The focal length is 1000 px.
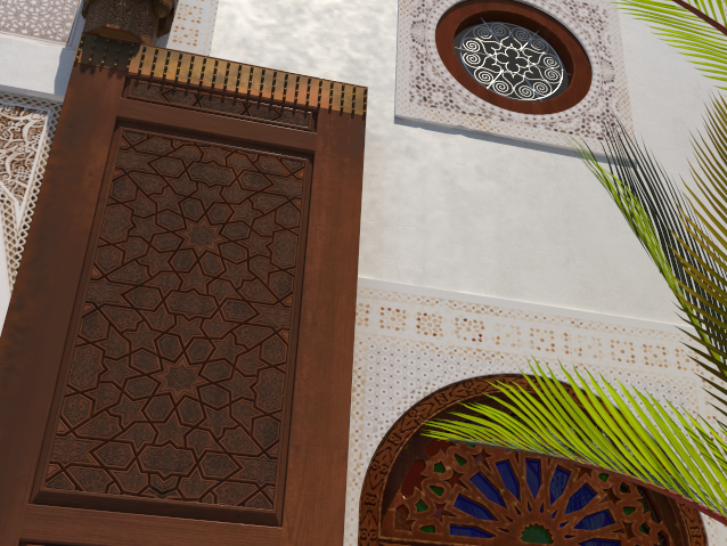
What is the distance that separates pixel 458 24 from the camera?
244 cm

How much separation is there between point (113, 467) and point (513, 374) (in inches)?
29.6

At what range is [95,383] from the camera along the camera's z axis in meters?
1.64

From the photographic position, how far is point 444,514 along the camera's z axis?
172 cm

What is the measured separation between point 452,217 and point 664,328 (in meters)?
0.49

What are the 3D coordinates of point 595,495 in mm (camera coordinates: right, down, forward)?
(429, 410, 1792)

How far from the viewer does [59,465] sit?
1.56 meters

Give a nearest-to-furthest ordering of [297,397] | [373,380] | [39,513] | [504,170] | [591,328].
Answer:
[39,513] → [297,397] → [373,380] → [591,328] → [504,170]

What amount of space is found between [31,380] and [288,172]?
25.1 inches

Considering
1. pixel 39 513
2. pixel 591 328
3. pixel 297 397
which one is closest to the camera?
pixel 39 513

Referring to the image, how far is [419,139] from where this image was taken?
2195mm

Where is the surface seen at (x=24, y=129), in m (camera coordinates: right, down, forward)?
(-0.64, -0.27, 1.99)

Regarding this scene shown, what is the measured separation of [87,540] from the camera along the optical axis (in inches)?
58.5

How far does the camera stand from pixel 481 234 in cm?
207

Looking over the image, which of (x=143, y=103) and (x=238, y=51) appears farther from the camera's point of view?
(x=238, y=51)

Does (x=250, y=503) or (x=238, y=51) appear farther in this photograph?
(x=238, y=51)

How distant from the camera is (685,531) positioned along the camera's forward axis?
1751mm

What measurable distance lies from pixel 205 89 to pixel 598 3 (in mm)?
1100

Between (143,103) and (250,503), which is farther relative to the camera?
(143,103)

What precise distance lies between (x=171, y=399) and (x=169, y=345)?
100mm

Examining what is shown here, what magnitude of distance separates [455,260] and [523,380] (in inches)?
11.6

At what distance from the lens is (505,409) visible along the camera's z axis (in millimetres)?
1853

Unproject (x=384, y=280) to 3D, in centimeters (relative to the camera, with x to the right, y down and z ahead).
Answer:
(4, 2, 196)
